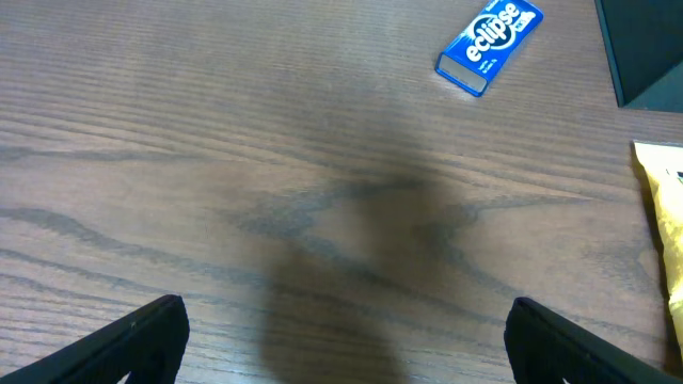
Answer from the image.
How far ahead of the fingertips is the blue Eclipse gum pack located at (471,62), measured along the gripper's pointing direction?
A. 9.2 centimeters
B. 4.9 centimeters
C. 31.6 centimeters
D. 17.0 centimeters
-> D
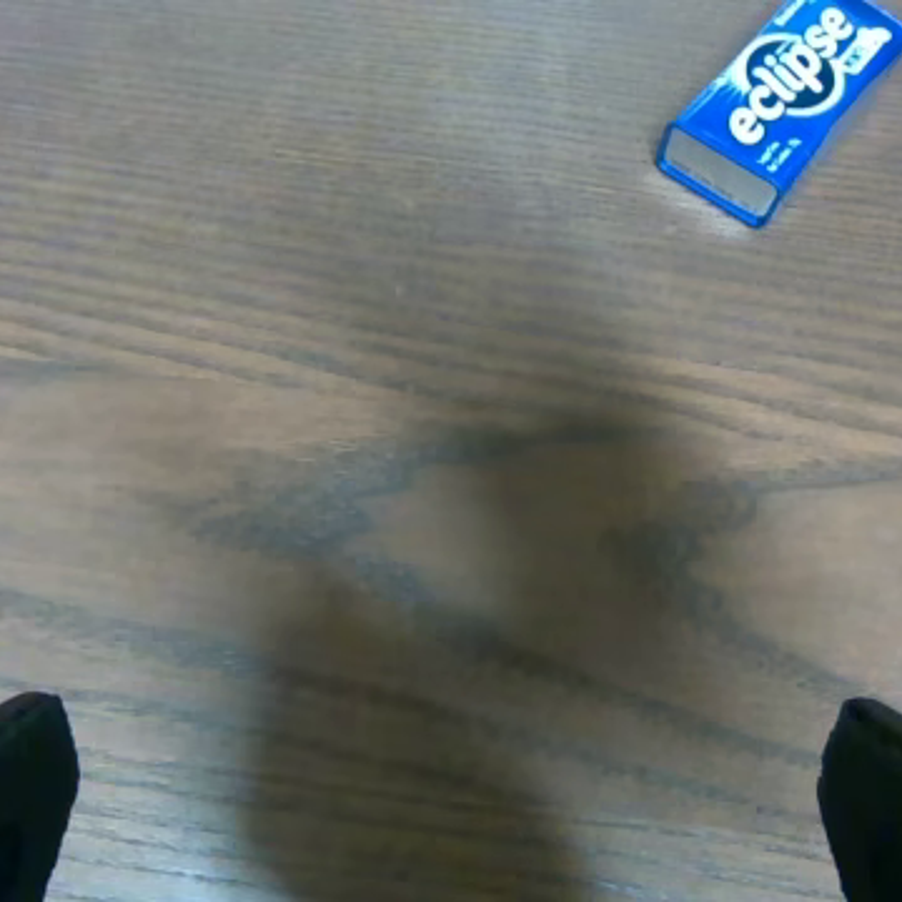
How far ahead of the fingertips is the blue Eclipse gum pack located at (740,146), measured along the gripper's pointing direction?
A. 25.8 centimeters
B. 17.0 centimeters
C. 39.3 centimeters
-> B
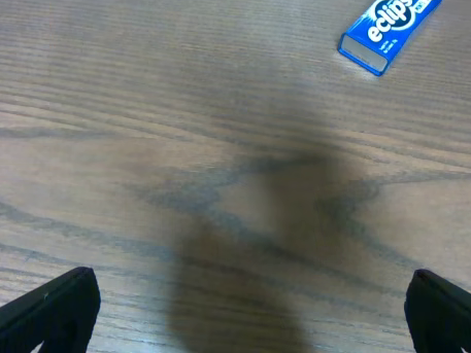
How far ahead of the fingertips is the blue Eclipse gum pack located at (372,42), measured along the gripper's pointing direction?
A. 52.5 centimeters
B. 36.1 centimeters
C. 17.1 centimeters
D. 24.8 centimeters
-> C
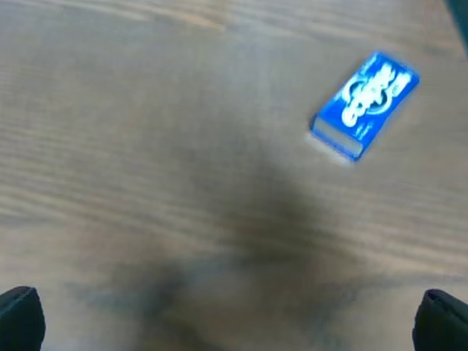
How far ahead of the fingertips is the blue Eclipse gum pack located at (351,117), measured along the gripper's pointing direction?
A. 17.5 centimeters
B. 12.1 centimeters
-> A
